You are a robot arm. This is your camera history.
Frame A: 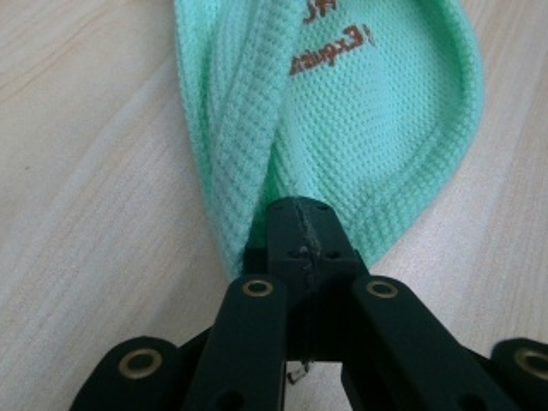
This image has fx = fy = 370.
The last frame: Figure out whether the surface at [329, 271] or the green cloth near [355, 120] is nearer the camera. surface at [329, 271]
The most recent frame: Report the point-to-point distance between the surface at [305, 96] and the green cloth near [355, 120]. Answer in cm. 1.6
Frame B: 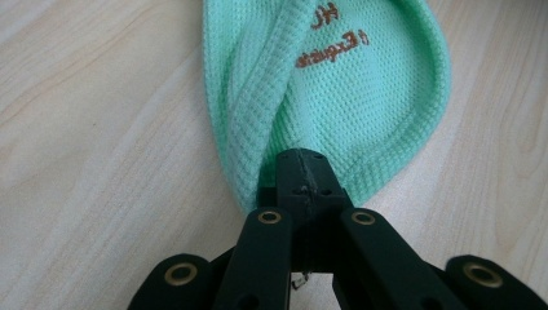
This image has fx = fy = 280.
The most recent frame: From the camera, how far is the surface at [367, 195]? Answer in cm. 9.8
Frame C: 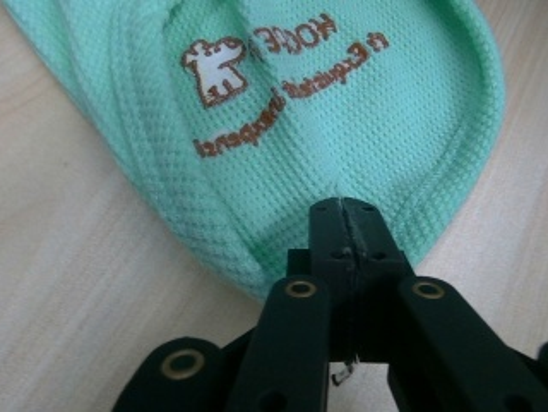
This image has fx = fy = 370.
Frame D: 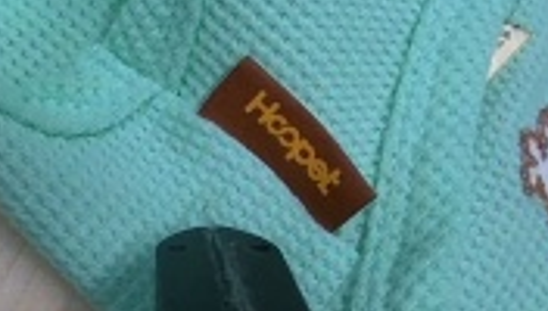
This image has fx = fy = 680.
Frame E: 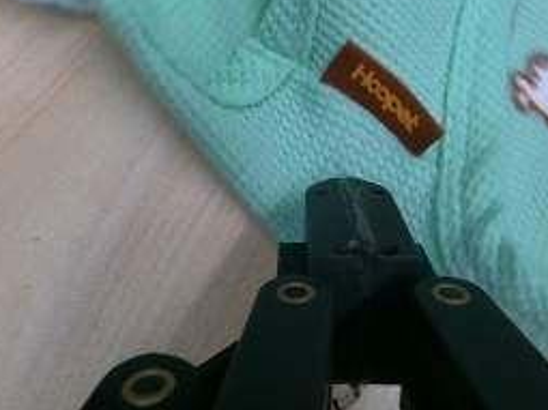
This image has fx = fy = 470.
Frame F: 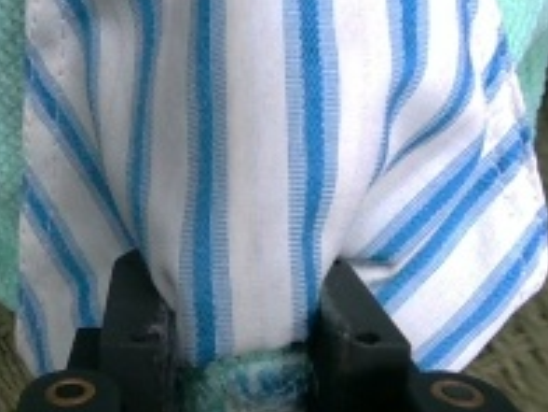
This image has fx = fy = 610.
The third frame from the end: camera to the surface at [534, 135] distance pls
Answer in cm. 11.8
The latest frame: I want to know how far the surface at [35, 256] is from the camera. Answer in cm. 9.9
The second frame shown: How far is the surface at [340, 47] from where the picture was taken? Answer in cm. 11.4
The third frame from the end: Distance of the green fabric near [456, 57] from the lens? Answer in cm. 11.3
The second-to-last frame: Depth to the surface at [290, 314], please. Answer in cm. 6.6
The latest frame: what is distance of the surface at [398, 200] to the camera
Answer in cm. 9.5
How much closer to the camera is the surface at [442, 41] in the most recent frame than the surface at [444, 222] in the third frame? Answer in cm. 2.8
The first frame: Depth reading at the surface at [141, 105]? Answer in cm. 12.0
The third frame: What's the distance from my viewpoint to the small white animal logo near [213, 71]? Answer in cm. 12.3
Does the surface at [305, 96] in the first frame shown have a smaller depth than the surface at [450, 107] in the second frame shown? yep
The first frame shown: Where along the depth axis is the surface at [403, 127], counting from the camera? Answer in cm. 11.7
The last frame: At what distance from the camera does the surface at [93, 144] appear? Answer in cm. 9.2
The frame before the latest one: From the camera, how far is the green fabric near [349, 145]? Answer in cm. 9.6
